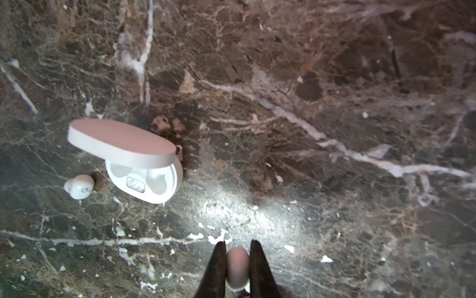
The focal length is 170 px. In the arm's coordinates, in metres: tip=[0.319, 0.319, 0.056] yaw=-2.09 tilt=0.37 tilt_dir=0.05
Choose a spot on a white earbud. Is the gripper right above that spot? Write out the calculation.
White earbud: at (237, 266)
Going straight down, the gripper lands at: (234, 250)
Offset right in the picture ~ 0.003 m
Offset up in the picture ~ -0.003 m
Picture right, in the arm's axes = (cos(yaw), sin(yaw)) = (cos(-2.09), sin(-2.09)) = (-0.496, -0.868)
Picture up, in the arm's axes = (-sin(yaw), cos(yaw)) = (0.868, -0.496)
Move = offset right * picture right + offset up * picture up = 0.003 * (-0.496, -0.868) + (-0.003) * (0.868, -0.496) = (-0.004, -0.001) m
Target = tip + move = (0.319, 0.319) + (-0.004, -0.001) = (0.315, 0.318) m
Distance to move = sqrt((-0.004)**2 + (-0.001)**2) = 0.004 m
Lined up (within 0.02 m)? 0.004 < 0.02, so yes
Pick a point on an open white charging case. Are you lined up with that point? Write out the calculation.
Open white charging case: at (144, 177)
Going straight down, the gripper lands at: (234, 250)
Offset right in the picture ~ -0.072 m
Offset up in the picture ~ 0.029 m
Picture right, in the arm's axes = (cos(yaw), sin(yaw)) = (cos(-2.09), sin(-2.09)) = (-0.496, -0.868)
Picture up, in the arm's axes = (-sin(yaw), cos(yaw)) = (0.868, -0.496)
Move = offset right * picture right + offset up * picture up = -0.072 * (-0.496, -0.868) + 0.029 * (0.868, -0.496) = (0.061, 0.048) m
Target = tip + move = (0.319, 0.319) + (0.061, 0.048) = (0.380, 0.367) m
Distance to move = sqrt(0.061**2 + 0.048**2) = 0.078 m
Lined up (within 0.02 m)? 0.078 >= 0.02, so no
